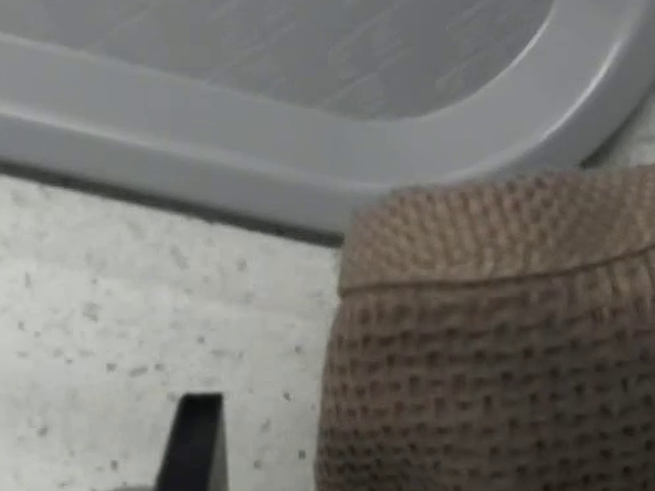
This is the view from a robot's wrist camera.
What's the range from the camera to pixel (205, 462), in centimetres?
12.9 centimetres

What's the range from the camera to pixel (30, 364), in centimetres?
20.9 centimetres

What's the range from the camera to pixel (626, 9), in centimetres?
18.3 centimetres

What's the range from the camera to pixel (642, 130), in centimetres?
20.4 centimetres

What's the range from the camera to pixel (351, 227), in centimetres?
17.7 centimetres

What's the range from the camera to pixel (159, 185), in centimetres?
18.3 centimetres

